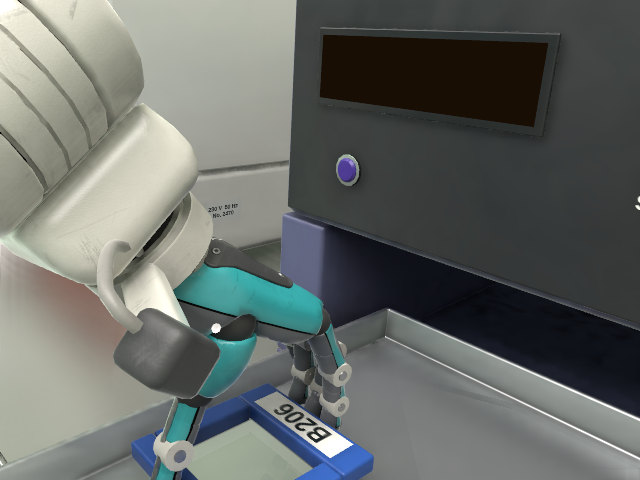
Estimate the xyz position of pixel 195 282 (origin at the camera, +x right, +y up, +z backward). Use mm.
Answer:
(-39, -13, -183)

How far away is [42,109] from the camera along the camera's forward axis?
5.19 inches

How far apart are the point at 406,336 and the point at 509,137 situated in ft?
0.56

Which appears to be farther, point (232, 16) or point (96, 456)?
point (232, 16)

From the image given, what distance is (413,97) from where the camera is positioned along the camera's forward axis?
0.29 m

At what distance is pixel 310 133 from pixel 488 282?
0.27m

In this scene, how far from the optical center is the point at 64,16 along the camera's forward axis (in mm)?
132

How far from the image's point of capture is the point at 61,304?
527 millimetres

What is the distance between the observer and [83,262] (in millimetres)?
150

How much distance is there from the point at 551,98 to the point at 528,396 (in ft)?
0.57

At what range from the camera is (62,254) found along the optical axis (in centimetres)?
14.8

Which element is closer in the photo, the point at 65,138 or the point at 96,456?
the point at 65,138

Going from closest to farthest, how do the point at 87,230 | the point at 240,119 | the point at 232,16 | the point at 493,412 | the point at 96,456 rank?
the point at 87,230 → the point at 96,456 → the point at 493,412 → the point at 232,16 → the point at 240,119

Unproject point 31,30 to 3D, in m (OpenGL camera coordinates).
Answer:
(-0.064, 0.046, -0.128)

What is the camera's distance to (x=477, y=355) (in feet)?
1.14

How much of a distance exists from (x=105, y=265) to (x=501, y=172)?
19.3 centimetres

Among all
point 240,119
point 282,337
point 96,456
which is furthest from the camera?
point 240,119

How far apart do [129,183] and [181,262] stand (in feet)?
0.10

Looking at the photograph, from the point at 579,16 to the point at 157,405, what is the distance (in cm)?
25.0

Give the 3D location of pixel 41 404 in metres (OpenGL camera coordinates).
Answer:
(-0.185, -0.109, -0.383)

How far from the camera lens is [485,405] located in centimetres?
32.8

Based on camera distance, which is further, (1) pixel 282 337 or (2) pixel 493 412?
(2) pixel 493 412

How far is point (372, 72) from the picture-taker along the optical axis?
11.87 inches
